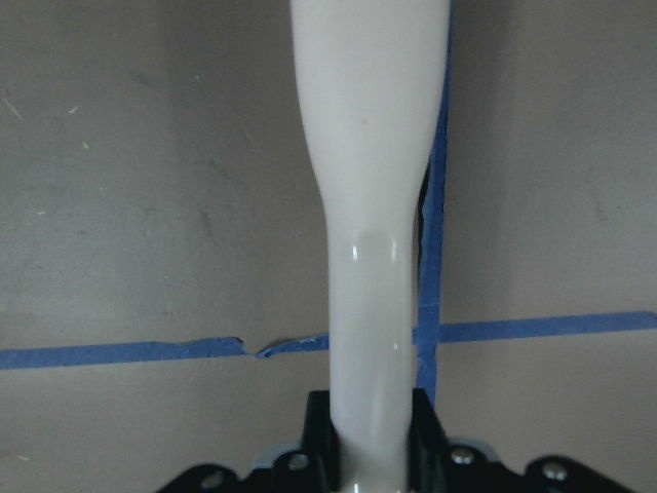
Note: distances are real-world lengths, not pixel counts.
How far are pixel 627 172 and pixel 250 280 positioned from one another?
0.162 metres

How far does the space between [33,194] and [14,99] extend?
0.036 m

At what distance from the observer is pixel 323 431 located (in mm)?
131

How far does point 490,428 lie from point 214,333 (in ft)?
0.475

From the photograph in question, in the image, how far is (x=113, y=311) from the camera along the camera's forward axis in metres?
0.205

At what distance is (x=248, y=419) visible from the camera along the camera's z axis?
230 mm

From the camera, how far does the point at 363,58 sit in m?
0.123

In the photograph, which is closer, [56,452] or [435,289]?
[435,289]

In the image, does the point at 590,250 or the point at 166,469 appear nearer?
the point at 590,250

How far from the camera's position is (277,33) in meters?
0.169

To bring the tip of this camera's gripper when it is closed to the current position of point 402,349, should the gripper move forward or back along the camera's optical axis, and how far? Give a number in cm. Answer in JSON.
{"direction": "back", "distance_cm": 2.4}

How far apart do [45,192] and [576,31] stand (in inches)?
8.23

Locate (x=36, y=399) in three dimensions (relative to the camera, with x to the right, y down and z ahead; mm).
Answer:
(-136, 70, 220)

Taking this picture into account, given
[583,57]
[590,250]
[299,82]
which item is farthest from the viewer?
[590,250]

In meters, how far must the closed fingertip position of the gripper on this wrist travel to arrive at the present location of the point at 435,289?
0.071

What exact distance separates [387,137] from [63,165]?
12.9cm

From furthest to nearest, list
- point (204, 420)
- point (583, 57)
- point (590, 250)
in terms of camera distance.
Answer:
point (204, 420) → point (590, 250) → point (583, 57)

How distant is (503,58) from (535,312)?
111 mm

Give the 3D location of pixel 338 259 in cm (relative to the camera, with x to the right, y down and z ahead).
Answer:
(0.2, 0.3, 13.6)

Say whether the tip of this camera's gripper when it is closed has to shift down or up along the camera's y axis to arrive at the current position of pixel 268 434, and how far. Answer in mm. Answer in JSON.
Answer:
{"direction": "down", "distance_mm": 34}

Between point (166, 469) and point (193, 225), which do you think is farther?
point (166, 469)

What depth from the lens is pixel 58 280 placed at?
19.9 cm

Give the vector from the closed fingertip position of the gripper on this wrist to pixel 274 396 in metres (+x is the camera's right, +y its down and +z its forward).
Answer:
(-0.038, 0.013, 0.065)

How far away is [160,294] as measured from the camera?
0.204 m

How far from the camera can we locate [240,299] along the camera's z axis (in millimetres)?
206

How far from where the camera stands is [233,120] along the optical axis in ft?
0.588

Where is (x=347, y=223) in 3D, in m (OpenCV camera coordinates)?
(0.005, -0.007, 0.133)
